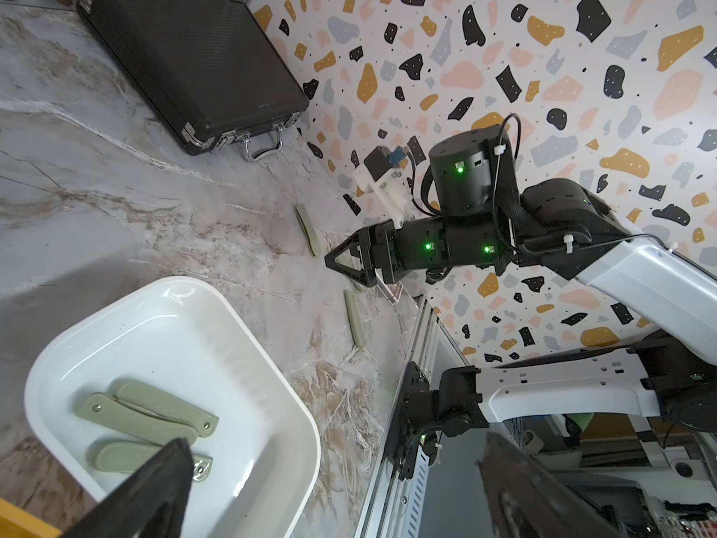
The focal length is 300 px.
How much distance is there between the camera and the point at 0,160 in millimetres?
254

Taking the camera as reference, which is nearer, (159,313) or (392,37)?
(159,313)

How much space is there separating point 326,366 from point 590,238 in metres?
0.352

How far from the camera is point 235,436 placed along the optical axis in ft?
1.037

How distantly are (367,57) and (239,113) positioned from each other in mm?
306

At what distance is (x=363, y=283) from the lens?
0.368 meters

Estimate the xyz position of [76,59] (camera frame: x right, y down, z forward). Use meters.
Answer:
(-0.335, -0.233, 0.343)

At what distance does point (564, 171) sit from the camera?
1.957 feet

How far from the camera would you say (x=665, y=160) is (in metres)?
0.546

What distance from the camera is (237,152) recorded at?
19.12 inches

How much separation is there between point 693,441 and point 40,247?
1085 millimetres

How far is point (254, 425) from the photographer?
337 mm

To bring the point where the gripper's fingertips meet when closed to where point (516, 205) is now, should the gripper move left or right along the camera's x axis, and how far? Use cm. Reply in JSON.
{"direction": "right", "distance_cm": 15.2}

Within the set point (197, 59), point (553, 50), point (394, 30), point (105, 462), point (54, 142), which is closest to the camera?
point (105, 462)

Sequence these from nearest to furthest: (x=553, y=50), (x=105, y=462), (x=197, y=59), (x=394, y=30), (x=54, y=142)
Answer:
(x=105, y=462), (x=54, y=142), (x=197, y=59), (x=553, y=50), (x=394, y=30)

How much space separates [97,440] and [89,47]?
16.85 inches

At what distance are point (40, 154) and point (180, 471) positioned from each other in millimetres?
365

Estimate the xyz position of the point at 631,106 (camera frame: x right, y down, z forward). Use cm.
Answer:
(43.6, -24.3, 52.8)

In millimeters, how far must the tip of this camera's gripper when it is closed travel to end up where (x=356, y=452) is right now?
402

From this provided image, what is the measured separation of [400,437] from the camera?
1.687 feet

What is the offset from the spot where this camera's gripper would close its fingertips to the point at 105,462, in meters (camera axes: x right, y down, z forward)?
(-0.198, 0.092, 0.131)

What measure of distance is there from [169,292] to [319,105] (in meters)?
0.532

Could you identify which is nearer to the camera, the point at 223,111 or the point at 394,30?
the point at 223,111

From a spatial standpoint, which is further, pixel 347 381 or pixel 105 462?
pixel 347 381

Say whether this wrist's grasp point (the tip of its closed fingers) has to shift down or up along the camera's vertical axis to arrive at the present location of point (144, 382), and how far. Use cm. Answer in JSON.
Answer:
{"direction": "down", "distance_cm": 4.8}

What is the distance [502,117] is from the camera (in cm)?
58.4

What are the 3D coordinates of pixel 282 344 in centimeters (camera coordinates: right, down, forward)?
(-10.8, 10.0, 41.1)
